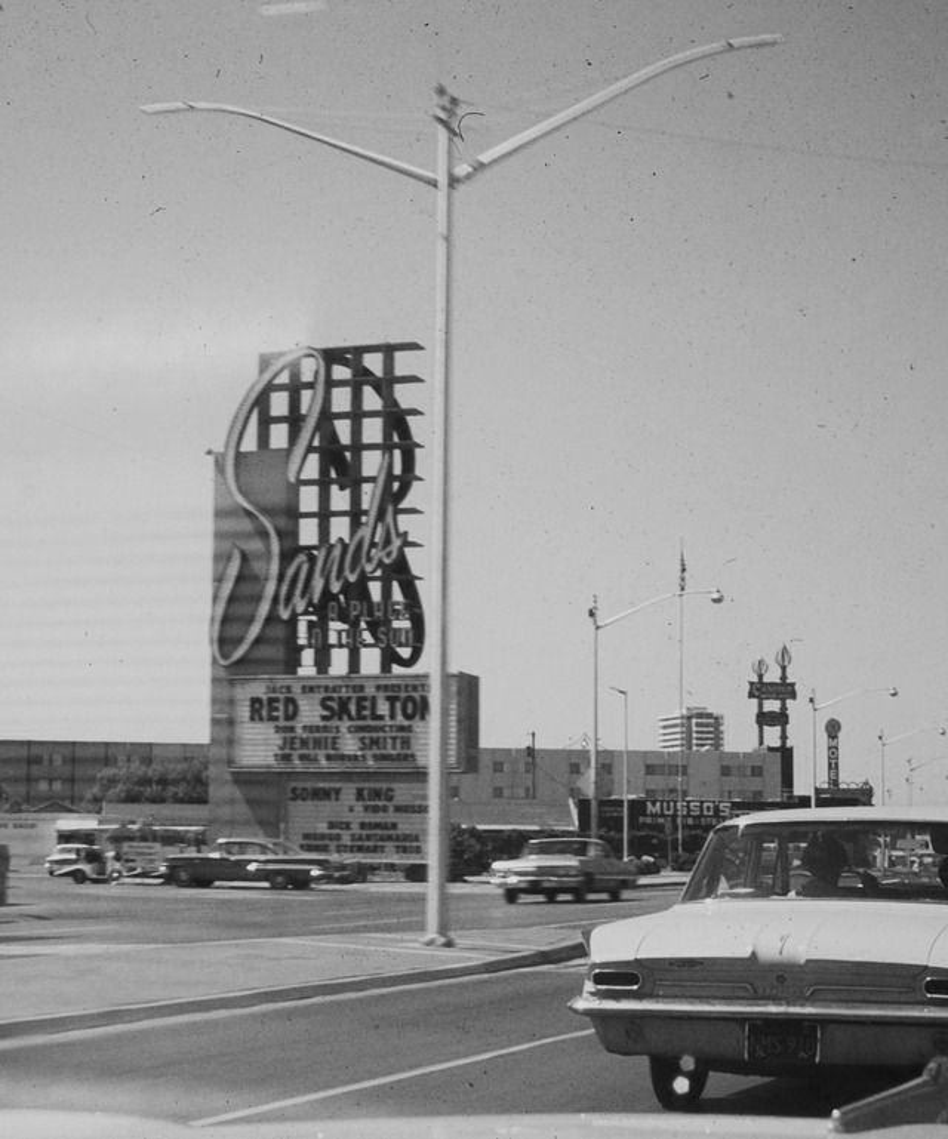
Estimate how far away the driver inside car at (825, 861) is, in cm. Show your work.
Opposite edges: (822, 833), (822, 897)
Physical span ≈ 33.3 cm
Apparent span = 897 - 833 = 64 px
Focal length ≈ 1720 px
Depth = focal length · physical span / apparent span = 1720 · 33.3 / 64 = 894.9 cm
